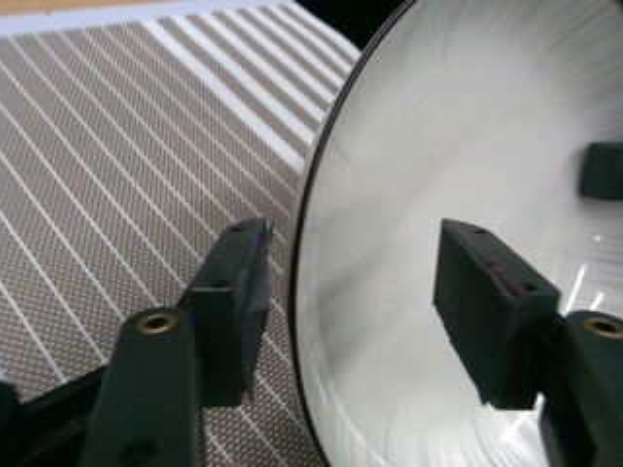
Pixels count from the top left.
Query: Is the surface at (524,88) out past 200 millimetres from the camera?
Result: no
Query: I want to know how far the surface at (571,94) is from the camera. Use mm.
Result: 162
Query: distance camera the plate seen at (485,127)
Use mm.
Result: 154
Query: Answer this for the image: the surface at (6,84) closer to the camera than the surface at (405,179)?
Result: no
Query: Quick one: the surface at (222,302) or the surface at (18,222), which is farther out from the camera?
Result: surface at (18,222)
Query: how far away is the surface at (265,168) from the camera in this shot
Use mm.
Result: 223
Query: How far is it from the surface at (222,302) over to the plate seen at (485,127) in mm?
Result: 125
